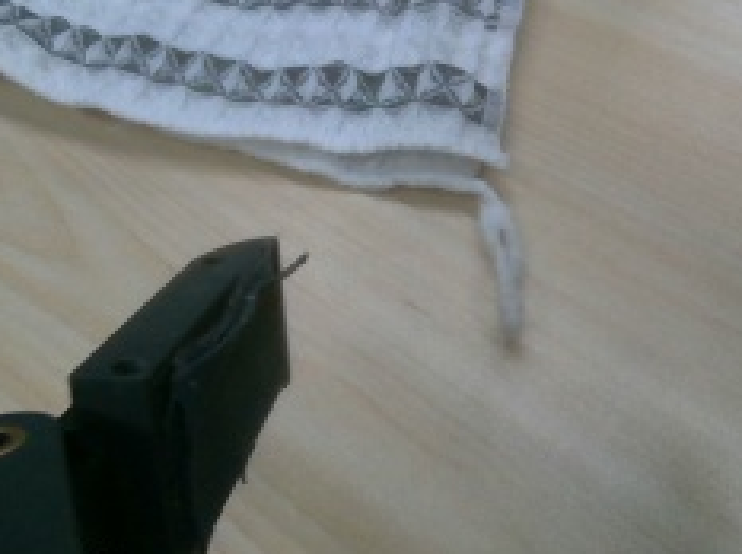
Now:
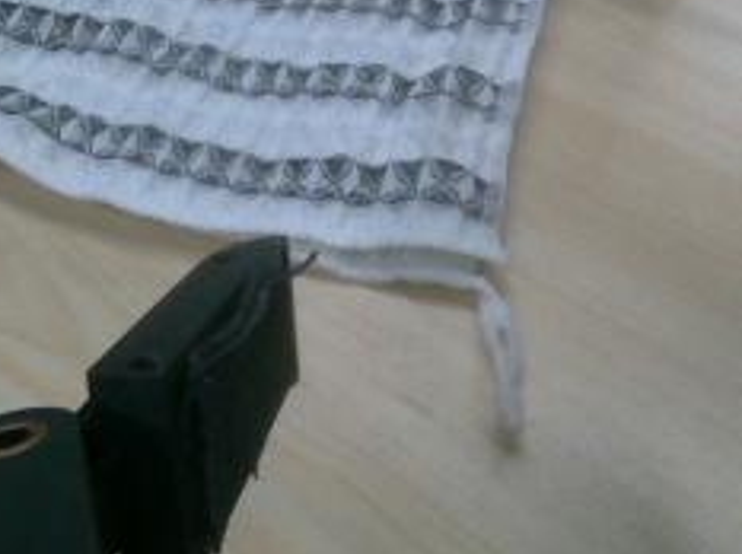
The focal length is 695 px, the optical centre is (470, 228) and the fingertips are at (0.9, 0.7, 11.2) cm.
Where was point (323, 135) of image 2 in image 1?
[320, 43]
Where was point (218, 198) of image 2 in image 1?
[213, 106]
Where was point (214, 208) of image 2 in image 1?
[210, 115]
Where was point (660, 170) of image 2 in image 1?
[666, 80]
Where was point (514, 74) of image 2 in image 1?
out of view
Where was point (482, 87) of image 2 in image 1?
out of view
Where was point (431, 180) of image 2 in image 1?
[430, 83]
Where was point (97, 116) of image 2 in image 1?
[89, 27]
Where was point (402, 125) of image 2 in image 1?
[402, 33]
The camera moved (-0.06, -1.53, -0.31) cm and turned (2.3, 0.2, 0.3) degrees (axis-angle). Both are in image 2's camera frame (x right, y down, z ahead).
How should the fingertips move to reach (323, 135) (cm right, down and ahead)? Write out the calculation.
Match in image 1: (320, 43)
Lens distortion: small
Corrected for the turn = (320, 43) rotated by (-2.3, -0.2, -0.3) degrees = (318, 73)
Parallax in y = 73 - 135 = -62 px
Pixels from centre = 73 - 228 = -155 px
Depth = (focal length · move down - pixels from centre · move ahead) / parallax = (695 · (-1.53) - (-155) · (-0.31)) / (-62) = (-1063.35 - 48.05) / (-62) = -1111.4 / (-62) = 17.9 cm
Right of the camera = (x - centre x) · depth / focal length = (323 - 470) · 17.9 / 695 = -3.8 cm
Down from the camera = (y - centre y) · depth / focal length = (135 - 228) · 17.9 / 695 = -2.4 cm
Offset = (right, down, depth) - fingertips = (-3.8, -2.4, 17.9) - (0.9, 0.7, 11.2) = (-4.7, -3.1, 6.7) cm
If I closed now, would that point be between the fingertips? no
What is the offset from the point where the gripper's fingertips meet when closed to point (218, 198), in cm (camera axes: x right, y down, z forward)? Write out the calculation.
Match in image 1: (213, 106)
Lens distortion: small
Corrected for the turn = (213, 106) rotated by (-2.3, -0.2, -0.3) degrees = (211, 136)
Parallax in y = 136 - 198 = -62 px
Pixels from centre = 136 - 228 = -92 px
Depth = (focal length · move down - pixels from centre · move ahead) / parallax = (695 · (-1.53) - (-92) · (-0.31)) / (-62) = (-1063.35 - 28.52) / (-62) = -1091.87 / (-62) = 17.6 cm
Right of the camera = (x - centre x) · depth / focal length = (218 - 470) · 17.6 / 695 = -6.4 cm
Down from the camera = (y - centre y) · depth / focal length = (198 - 228) · 17.6 / 695 = -0.8 cm
Offset = (right, down, depth) - fingertips = (-6.4, -0.8, 17.6) - (0.9, 0.7, 11.2) = (-7.3, -1.5, 6.4) cm
If I closed now, would that point be between the fingertips? no
